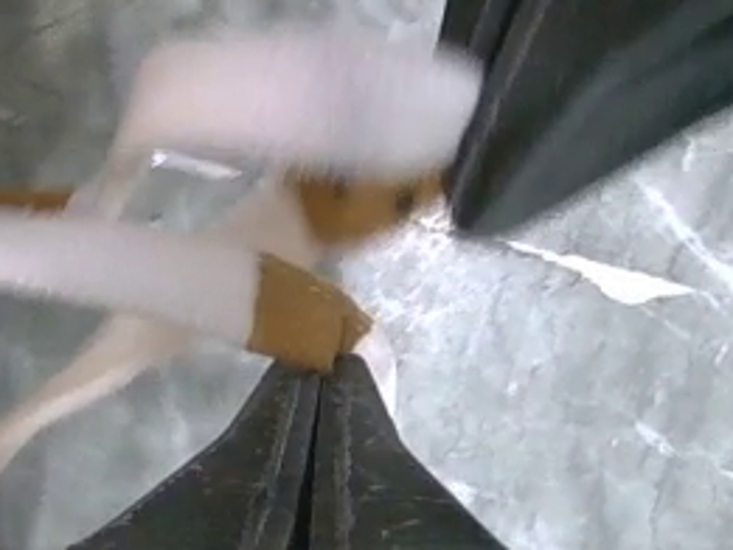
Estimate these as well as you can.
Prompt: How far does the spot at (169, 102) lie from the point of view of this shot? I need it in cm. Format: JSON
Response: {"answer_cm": 10.9}

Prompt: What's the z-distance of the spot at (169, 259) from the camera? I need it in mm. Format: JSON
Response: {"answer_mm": 115}

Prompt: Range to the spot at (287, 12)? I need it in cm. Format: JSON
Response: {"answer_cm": 19.4}

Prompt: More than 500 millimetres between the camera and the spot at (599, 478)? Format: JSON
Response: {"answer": false}

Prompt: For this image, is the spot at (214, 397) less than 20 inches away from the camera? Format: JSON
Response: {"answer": true}

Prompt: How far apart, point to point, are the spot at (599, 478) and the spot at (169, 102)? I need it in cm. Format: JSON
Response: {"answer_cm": 15.2}

